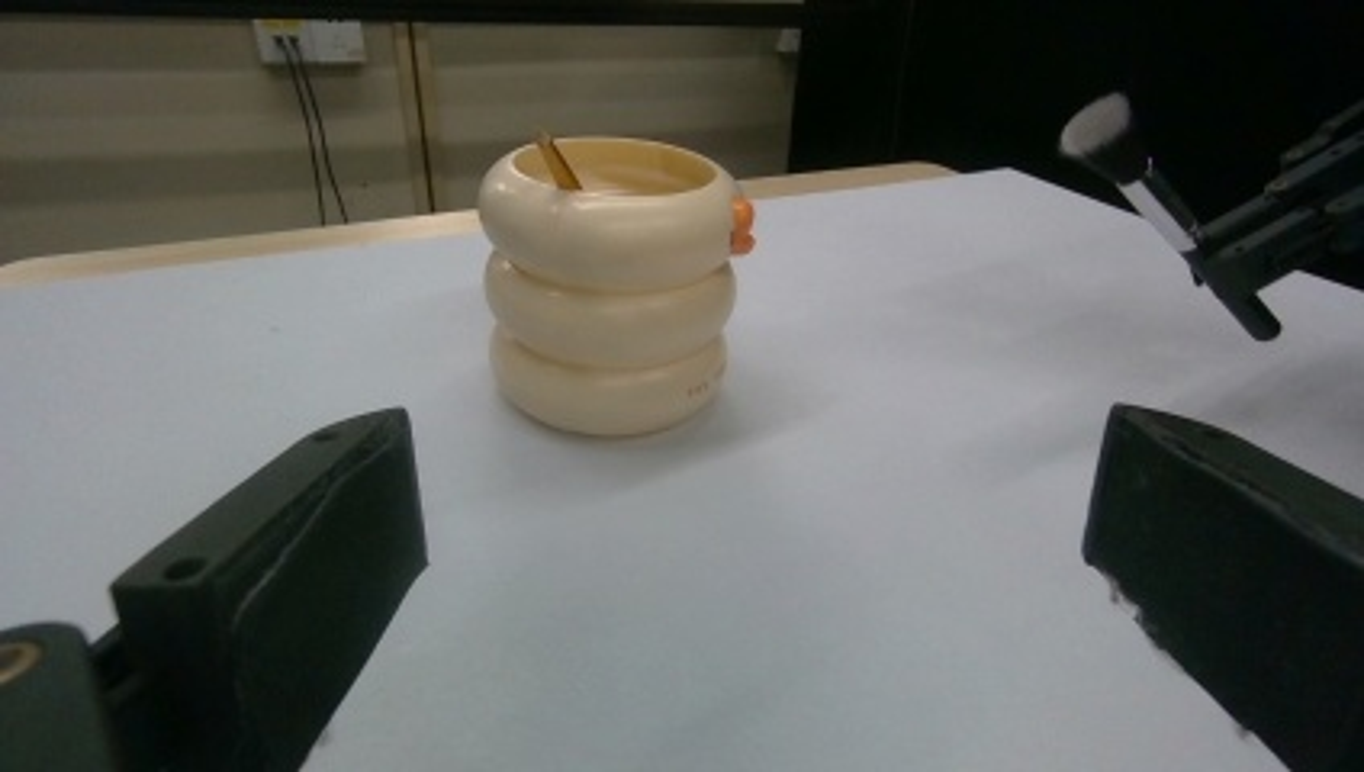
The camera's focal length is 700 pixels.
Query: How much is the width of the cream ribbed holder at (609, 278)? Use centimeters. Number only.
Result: 9.5
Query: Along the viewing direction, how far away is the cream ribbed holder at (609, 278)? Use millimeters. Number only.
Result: 239
